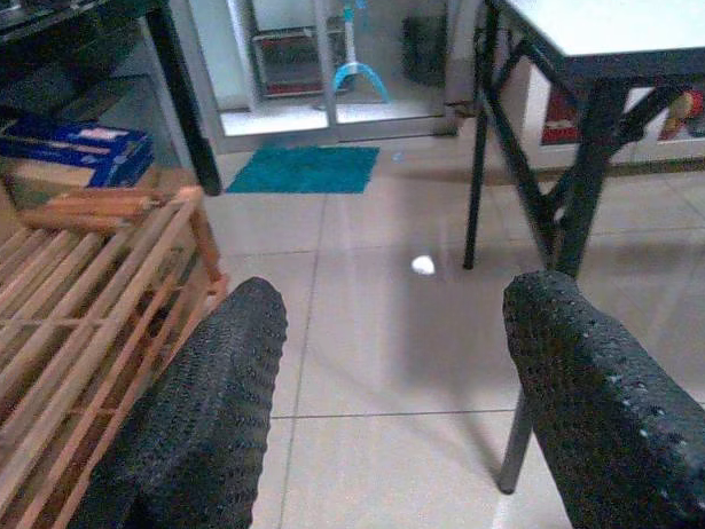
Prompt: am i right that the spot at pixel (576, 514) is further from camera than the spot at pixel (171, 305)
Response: no

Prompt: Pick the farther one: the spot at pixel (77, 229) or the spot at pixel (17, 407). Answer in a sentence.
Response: Between the spot at pixel (77, 229) and the spot at pixel (17, 407), the greater distance from the camera belongs to the spot at pixel (77, 229).

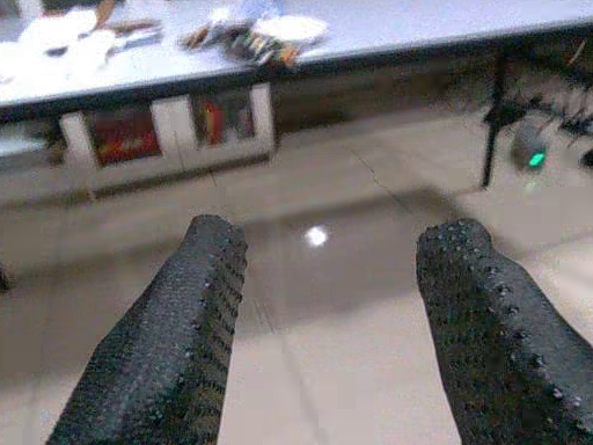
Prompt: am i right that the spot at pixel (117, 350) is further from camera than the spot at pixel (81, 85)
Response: no

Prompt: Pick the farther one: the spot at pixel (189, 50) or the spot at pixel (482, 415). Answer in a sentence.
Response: Between the spot at pixel (189, 50) and the spot at pixel (482, 415), the greater distance from the camera belongs to the spot at pixel (189, 50).

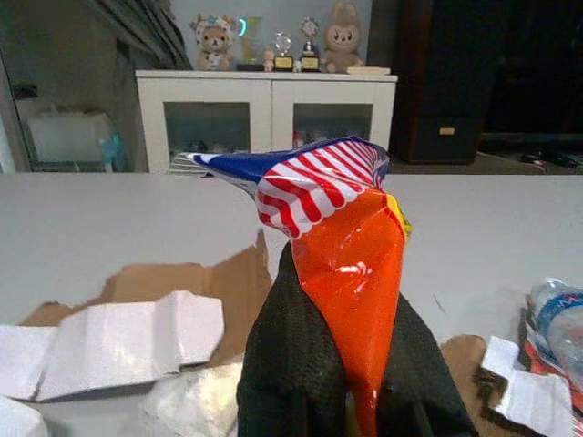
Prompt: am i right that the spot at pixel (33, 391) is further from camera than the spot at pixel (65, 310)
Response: no

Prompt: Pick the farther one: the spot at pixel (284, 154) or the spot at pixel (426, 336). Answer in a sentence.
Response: Between the spot at pixel (284, 154) and the spot at pixel (426, 336), the greater distance from the camera belongs to the spot at pixel (284, 154).

